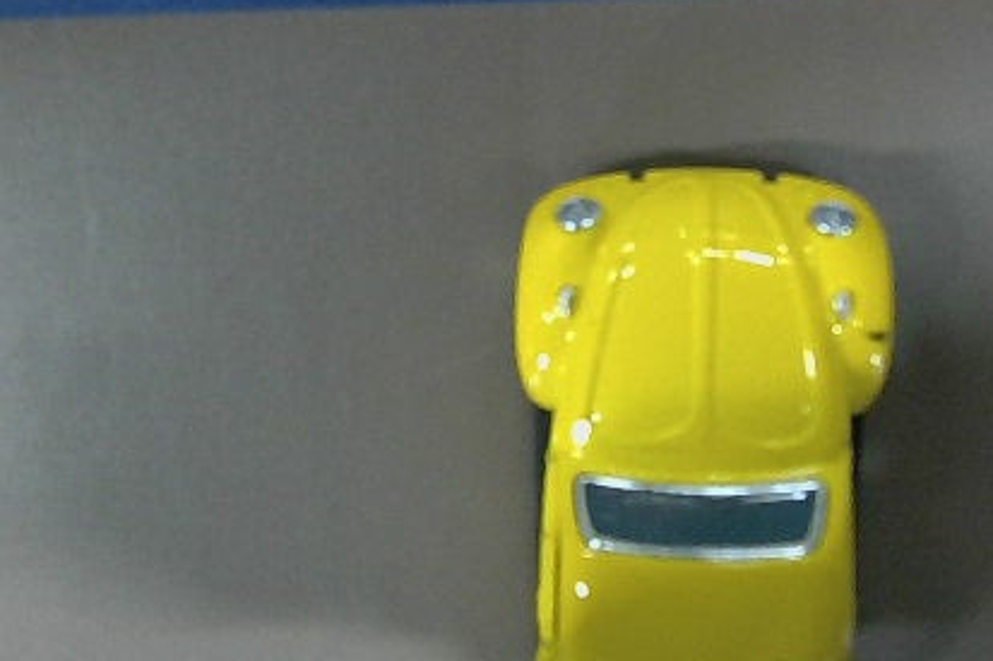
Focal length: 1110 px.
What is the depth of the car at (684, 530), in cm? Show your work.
Real span ≈ 3.9 cm
Endpoints: (542, 530), (854, 530)
Apparent span = 854 − 542 = 312 px
Distance = focal length × real span ÷ apparent span = 1110 × 3.9 ÷ 312 = 13.9 cm
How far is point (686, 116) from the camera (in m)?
0.153
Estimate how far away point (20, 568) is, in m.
0.170
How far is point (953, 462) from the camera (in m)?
0.167
